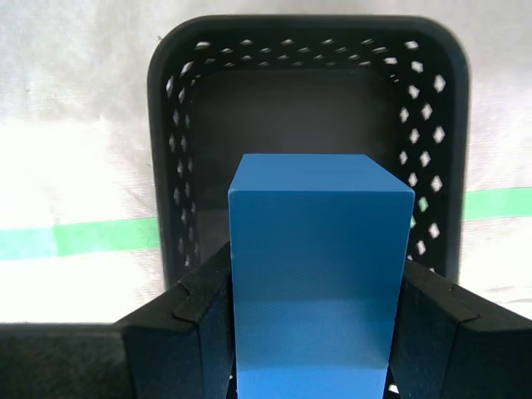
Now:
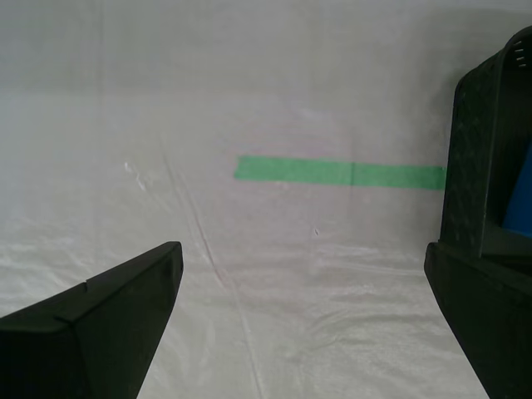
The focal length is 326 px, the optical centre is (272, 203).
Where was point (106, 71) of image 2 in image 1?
out of view
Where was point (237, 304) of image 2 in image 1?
out of view
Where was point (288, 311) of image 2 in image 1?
out of view
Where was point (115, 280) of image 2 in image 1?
on the gripper
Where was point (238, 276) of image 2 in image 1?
out of view
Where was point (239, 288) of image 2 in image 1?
out of view
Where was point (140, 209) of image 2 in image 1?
out of view
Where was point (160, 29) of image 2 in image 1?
out of view
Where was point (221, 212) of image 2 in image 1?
out of view
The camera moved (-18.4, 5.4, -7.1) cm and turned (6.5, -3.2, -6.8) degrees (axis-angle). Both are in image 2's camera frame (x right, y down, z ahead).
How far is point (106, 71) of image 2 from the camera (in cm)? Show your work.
In image 1: out of view, so can't triangulate
Depth by eye ≈ 25.9 cm
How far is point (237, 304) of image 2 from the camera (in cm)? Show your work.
In image 1: out of view, so can't triangulate
Depth by eye ≈ 27.3 cm
